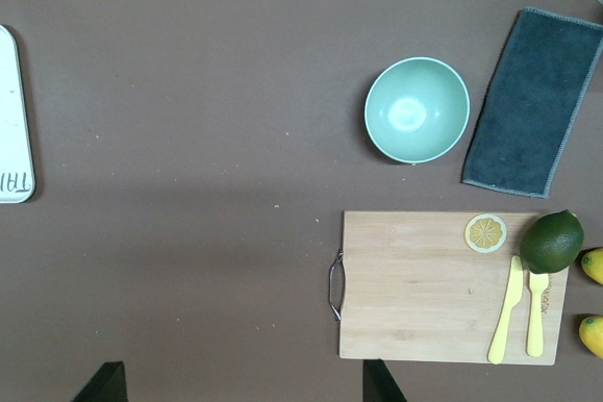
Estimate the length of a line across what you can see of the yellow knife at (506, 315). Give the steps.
Physical span: about 16.5 cm
Edges: (495, 363), (520, 260)
Span in pixels = sqrt((520 - 495)^2 + (363 - 260)^2) = 106 px
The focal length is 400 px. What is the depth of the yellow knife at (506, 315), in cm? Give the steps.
Distance from the camera = focal length * physical span / span in pixels = 400 * 16.5 / 106 = 62.3 cm
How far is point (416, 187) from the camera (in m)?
0.587
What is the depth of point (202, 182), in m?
0.609
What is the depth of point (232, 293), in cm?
64.0
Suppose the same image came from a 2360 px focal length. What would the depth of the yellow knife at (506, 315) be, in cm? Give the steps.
Distance from the camera = focal length * physical span / span in pixels = 2360 * 16.5 / 106 = 367.4 cm
